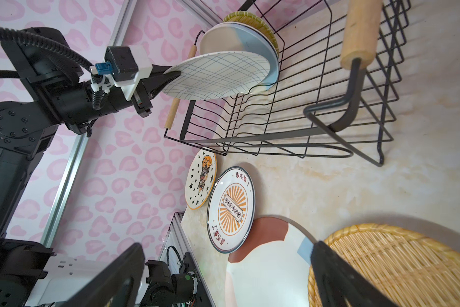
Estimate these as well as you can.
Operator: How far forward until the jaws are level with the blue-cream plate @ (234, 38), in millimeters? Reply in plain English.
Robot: Along the gripper's pointing direction, the blue-cream plate @ (234, 38) lies ahead of the fingertips by 385 millimeters.
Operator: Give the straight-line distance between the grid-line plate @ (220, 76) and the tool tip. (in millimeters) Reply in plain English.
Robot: The grid-line plate @ (220, 76) lies roughly 348 millimeters from the fingertips.
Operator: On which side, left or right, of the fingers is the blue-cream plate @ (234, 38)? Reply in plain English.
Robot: For alignment with the blue-cream plate @ (234, 38), the direction of travel is right.
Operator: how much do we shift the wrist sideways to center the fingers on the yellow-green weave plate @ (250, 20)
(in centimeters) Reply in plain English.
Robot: To be in line with the yellow-green weave plate @ (250, 20), the fingertips should slide 5.7 centimeters right.
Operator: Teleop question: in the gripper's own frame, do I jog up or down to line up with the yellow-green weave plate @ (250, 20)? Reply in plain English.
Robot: In the gripper frame, the vertical direction toward the yellow-green weave plate @ (250, 20) is up.
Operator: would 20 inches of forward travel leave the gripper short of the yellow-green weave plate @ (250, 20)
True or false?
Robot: False.
